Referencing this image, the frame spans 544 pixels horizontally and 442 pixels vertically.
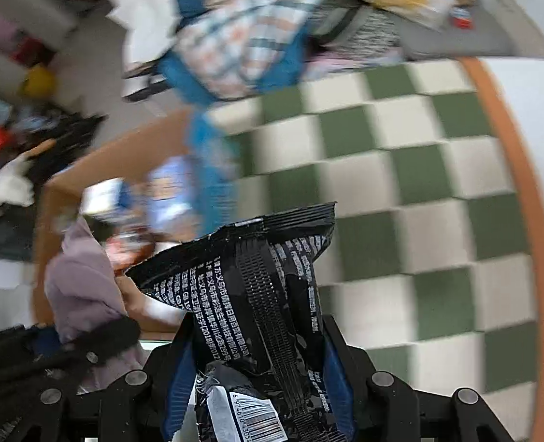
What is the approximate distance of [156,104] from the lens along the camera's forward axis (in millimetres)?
1595

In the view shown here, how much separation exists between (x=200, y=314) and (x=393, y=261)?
0.250 m

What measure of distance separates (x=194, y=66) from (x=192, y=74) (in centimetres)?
4.2

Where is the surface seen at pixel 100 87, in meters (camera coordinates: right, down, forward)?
(-1.377, -1.136, 1.983)

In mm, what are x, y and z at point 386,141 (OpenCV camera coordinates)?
(138, -97, 334)

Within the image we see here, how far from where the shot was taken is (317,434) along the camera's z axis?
87 millimetres

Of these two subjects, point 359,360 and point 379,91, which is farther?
point 379,91

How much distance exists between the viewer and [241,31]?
74.3cm

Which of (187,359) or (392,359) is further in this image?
(392,359)

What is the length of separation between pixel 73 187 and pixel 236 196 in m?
0.300

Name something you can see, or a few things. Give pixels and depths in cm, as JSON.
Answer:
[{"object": "lilac cloth", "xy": [87, 284], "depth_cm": 14.7}, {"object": "black snack packet", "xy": [261, 333], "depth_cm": 10.0}]

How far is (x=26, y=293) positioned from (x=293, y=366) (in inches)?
56.29

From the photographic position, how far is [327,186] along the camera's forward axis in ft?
1.131

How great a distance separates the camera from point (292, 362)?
3.86 inches

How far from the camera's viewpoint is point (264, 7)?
2.318 ft

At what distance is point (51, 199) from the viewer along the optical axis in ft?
1.340

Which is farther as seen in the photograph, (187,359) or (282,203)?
(282,203)

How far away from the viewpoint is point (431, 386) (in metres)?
0.246
